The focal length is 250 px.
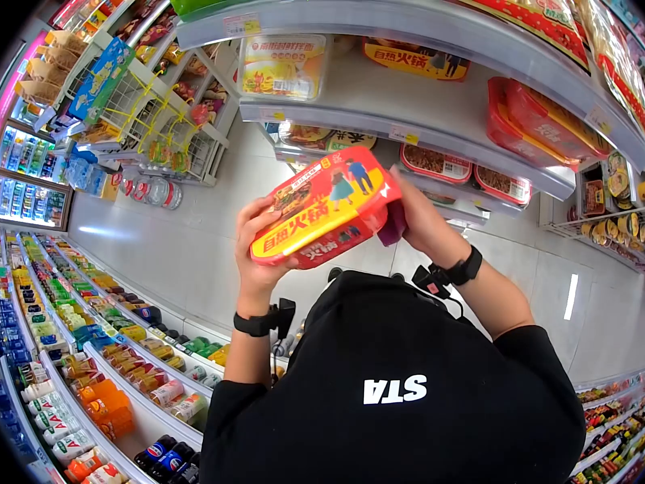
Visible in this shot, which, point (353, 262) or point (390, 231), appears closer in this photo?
point (390, 231)

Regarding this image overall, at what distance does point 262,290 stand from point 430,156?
0.428 metres

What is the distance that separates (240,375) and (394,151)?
0.585 meters

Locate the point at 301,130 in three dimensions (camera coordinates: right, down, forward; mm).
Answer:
(-51, -255, 525)

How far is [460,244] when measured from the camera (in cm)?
30.5

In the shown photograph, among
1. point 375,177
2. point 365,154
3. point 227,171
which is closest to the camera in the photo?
point 375,177

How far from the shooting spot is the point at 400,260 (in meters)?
1.355

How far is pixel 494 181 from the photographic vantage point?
0.446 meters

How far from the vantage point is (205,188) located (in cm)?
158.1

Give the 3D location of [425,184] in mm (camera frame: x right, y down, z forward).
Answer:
(316, -179, 699)

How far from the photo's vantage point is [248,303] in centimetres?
35.4

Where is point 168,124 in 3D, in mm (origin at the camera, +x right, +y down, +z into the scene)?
(-816, -612, 1005)

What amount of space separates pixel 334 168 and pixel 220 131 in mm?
1517

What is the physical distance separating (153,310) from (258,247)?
5.182 ft

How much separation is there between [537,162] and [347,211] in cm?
35.8

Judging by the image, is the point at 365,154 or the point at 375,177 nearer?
the point at 375,177

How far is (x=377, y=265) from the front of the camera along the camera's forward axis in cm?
137.2

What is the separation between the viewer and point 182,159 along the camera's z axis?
111.0 cm

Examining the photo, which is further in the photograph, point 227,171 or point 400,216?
point 227,171

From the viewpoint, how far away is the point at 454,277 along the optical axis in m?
0.318

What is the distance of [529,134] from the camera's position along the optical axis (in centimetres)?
23.5

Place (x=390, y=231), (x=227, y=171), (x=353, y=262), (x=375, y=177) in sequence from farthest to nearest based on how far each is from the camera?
(x=227, y=171) → (x=353, y=262) → (x=390, y=231) → (x=375, y=177)

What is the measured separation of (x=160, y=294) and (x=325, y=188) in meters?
1.767
